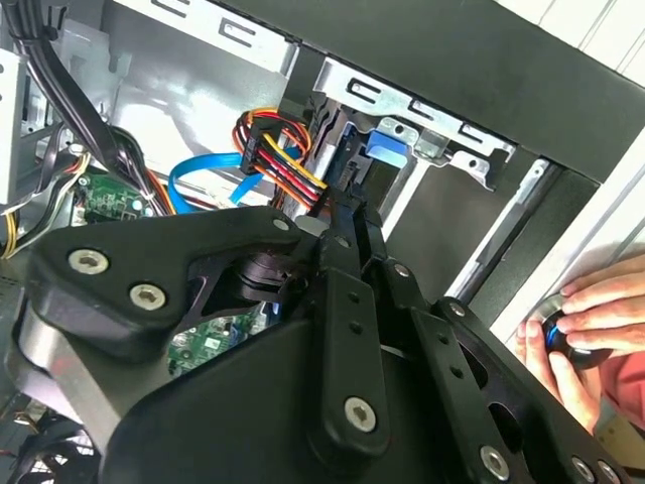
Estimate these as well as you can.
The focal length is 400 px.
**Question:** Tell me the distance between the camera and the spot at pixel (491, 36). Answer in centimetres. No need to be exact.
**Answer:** That's 13 cm.

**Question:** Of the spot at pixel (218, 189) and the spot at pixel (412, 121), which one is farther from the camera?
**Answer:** The spot at pixel (218, 189) is the more distant one.

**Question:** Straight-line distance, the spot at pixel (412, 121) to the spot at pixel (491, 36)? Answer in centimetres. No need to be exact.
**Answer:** Looks like 4 cm.

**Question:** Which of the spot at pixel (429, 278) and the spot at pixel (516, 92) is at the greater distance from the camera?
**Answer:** My answer is the spot at pixel (429, 278).

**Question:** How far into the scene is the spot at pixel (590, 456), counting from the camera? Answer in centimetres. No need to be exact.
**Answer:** The spot at pixel (590, 456) sits about 8 cm away.

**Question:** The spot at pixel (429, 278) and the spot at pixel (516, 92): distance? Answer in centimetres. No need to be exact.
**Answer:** Somewhere around 12 cm.

